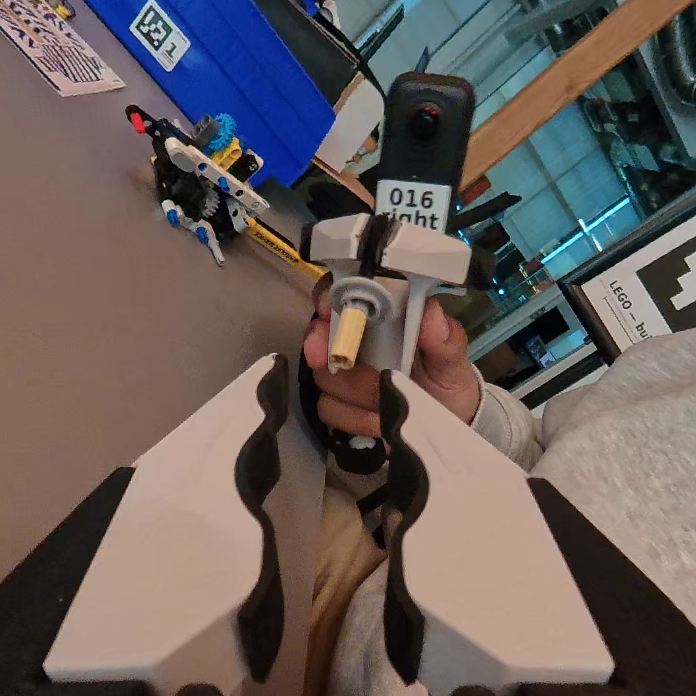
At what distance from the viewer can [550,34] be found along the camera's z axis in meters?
5.471

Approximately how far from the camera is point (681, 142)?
4.021 metres

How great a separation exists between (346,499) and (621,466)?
146 mm

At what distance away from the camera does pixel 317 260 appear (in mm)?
207

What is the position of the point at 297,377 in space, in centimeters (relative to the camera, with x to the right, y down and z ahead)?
(-3.2, 2.3, 33.7)

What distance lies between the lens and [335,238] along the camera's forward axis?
18.2 cm

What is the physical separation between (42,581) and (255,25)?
1.581 feet

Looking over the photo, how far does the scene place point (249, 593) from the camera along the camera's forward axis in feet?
0.222

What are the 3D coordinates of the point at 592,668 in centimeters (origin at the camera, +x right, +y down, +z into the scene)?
(2.9, 3.9, 5.9)

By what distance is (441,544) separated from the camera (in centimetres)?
7.7

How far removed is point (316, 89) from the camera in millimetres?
478

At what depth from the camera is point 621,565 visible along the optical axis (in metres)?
0.073

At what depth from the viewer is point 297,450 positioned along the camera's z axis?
0.278 meters

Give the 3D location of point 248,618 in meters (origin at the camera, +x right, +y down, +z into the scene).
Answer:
(-0.013, 0.036, 0.065)
